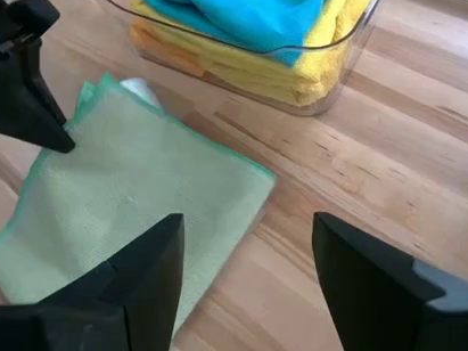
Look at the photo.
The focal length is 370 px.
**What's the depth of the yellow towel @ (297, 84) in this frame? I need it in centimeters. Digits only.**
30.0

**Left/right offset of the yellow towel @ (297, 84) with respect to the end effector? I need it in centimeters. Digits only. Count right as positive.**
5.3

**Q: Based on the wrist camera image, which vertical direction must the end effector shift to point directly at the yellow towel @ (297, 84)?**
up

